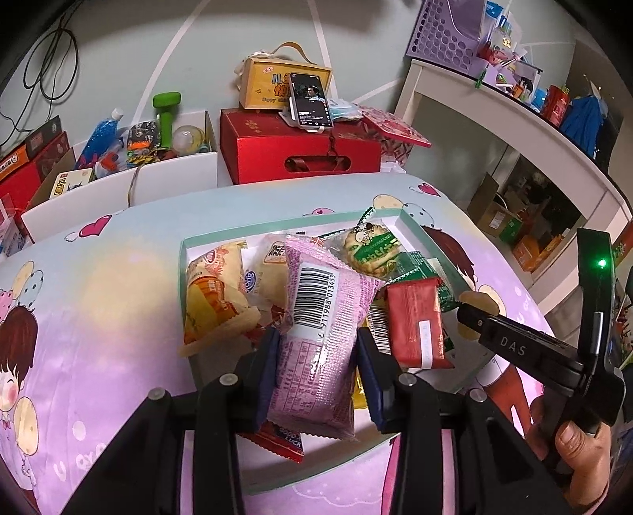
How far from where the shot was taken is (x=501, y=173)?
1265 mm

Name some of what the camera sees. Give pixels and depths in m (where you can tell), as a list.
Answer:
- shallow mint-rimmed white box [411, 223]: 0.319 m
- yellow box [269, 81]: 0.420 m
- red carton [301, 151]: 0.427 m
- phone [310, 101]: 0.415 m
- white shelf [514, 130]
- pink barcoded packet [321, 336]: 0.106 m

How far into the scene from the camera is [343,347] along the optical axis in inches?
4.26

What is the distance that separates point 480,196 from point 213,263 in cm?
174.2

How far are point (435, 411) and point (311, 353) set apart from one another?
0.193 feet

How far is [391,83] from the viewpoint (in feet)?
2.001

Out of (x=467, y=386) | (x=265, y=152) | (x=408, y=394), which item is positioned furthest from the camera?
(x=265, y=152)

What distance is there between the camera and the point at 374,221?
22.3cm

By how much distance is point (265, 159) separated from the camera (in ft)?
1.316

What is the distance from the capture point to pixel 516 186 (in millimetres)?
1282

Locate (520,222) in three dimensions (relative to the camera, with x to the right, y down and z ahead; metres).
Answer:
(1.410, -0.347, 1.208)

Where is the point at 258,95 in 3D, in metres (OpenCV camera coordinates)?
(-0.131, -0.406, 0.440)

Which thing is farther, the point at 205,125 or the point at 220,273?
the point at 205,125

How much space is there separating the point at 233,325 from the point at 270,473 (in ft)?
0.379

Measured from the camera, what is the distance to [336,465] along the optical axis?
5.07 inches

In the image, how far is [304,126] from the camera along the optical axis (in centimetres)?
41.2

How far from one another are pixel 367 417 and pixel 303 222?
212 millimetres

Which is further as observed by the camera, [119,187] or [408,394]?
[119,187]
